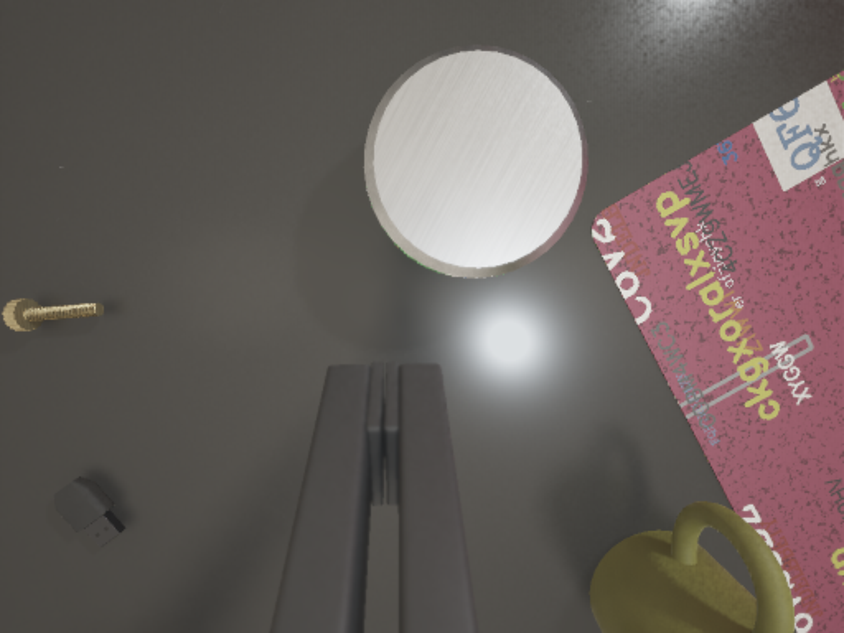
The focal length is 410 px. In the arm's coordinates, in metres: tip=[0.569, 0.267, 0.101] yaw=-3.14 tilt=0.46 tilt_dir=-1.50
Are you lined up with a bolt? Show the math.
Bolt: at (33, 314)
Spot straight below the gripper: (399, 333)
Error right in the picture ~ -0.158 m
Error up in the picture ~ 0.010 m
Picture right, in the arm's axes = (cos(yaw), sin(yaw)) = (cos(-3.14), sin(-3.14)) = (-1.000, -0.002)
Picture up, in the arm's axes = (-sin(yaw), cos(yaw)) = (0.002, -1.000)
Move = error right * picture right + error up * picture up = -0.158 * (-1.000, -0.002) + 0.010 * (0.002, -1.000) = (0.158, -0.010) m
Target = tip + move = (0.569, 0.267) + (0.158, -0.010) = (0.727, 0.257) m
Length of the move = sqrt(0.158**2 + (-0.010)**2) = 0.158 m
Lined up (within 0.02 m)? 0.158 >= 0.02, so no
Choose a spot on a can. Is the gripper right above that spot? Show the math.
Can: at (475, 162)
Spot straight below the gripper: (399, 333)
Error right in the picture ~ 0.029 m
Error up in the picture ~ 0.069 m
Picture right, in the arm's axes = (cos(yaw), sin(yaw)) = (cos(-3.14), sin(-3.14)) = (-1.000, -0.002)
Picture up, in the arm's axes = (-sin(yaw), cos(yaw)) = (0.002, -1.000)
Move = error right * picture right + error up * picture up = 0.029 * (-1.000, -0.002) + 0.069 * (0.002, -1.000) = (-0.029, -0.069) m
Target = tip + move = (0.569, 0.267) + (-0.029, -0.069) = (0.540, 0.198) m
Length of the move = sqrt((-0.029)**2 + (-0.069)**2) = 0.075 m
Lined up (within 0.02 m)? 0.075 >= 0.02, so no
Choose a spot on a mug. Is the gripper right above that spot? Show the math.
Mug: at (689, 582)
Spot straight below the gripper: (399, 333)
Error right in the picture ~ 0.124 m
Error up in the picture ~ -0.102 m
Picture right, in the arm's axes = (cos(yaw), sin(yaw)) = (cos(-3.14), sin(-3.14)) = (-1.000, -0.002)
Picture up, in the arm's axes = (-sin(yaw), cos(yaw)) = (0.002, -1.000)
Move = error right * picture right + error up * picture up = 0.124 * (-1.000, -0.002) + (-0.102) * (0.002, -1.000) = (-0.124, 0.102) m
Target = tip + move = (0.569, 0.267) + (-0.124, 0.102) = (0.445, 0.369) m
Length of the move = sqrt((-0.124)**2 + 0.102**2) = 0.161 m
Lined up (within 0.02 m)? 0.161 >= 0.02, so no
